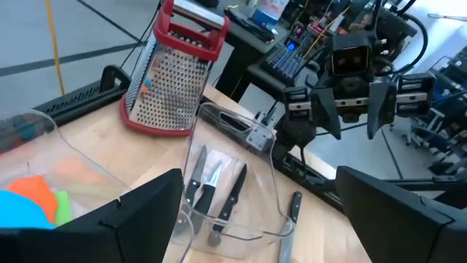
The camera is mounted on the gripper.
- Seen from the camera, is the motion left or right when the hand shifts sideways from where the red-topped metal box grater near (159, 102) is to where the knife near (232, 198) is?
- right
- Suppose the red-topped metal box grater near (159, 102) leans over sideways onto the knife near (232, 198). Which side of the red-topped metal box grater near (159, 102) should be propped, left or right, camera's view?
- right
